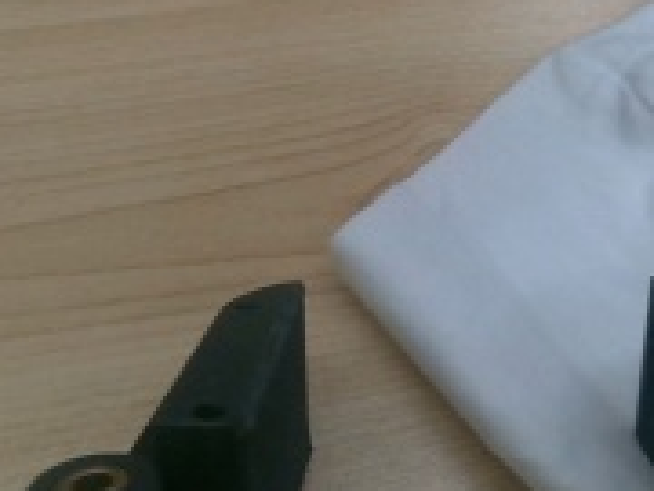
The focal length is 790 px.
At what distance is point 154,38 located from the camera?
154mm

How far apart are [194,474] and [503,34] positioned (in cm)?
11.7

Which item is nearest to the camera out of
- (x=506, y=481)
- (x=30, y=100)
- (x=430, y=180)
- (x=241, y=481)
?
(x=241, y=481)

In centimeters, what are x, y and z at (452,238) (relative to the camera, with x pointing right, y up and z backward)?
(1.7, 0.1, -10.4)

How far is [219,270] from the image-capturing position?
0.410 feet

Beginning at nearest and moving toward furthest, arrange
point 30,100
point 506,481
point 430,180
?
point 506,481 → point 430,180 → point 30,100

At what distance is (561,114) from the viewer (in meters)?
0.123

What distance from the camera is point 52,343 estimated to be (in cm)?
11.8

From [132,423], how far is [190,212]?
0.037 meters

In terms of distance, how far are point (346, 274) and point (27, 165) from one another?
0.188 feet

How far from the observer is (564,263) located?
10.1cm

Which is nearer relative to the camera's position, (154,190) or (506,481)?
(506,481)

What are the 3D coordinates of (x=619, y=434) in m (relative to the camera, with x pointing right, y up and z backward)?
(0.034, -0.022, -0.087)

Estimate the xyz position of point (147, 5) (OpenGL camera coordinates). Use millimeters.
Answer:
(-34, 46, -159)

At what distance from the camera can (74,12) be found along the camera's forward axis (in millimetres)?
158

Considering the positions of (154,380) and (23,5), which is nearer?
(154,380)

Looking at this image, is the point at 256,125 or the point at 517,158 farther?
the point at 256,125

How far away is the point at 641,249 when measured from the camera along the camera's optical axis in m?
0.102

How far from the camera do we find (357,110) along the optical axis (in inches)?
5.69

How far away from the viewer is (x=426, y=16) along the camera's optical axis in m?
0.160

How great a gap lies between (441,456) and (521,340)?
0.024 meters

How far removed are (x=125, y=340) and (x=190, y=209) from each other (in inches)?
0.99

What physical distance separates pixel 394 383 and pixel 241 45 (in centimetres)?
7.4
